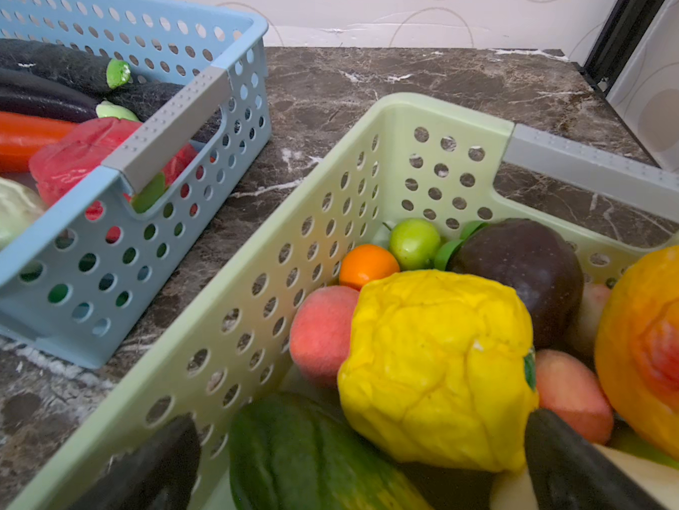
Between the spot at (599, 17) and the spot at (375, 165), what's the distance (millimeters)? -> 388 millimeters
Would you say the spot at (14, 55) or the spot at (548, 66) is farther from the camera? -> The spot at (548, 66)
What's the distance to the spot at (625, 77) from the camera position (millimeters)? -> 355 millimeters
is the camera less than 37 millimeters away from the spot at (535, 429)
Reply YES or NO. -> NO
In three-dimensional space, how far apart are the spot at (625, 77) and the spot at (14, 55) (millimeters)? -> 594 millimeters
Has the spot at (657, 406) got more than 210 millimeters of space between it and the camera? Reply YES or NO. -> NO
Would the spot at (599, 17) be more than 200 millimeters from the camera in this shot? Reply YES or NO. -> YES
